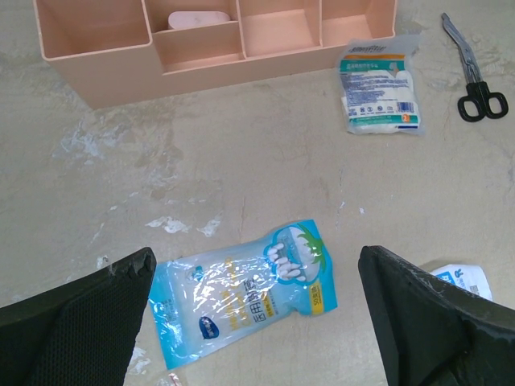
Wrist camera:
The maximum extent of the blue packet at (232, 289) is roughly 17.2 centimeters.
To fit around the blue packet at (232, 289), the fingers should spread 8.1 centimeters.
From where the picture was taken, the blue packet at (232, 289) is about 31.9 centimeters away.
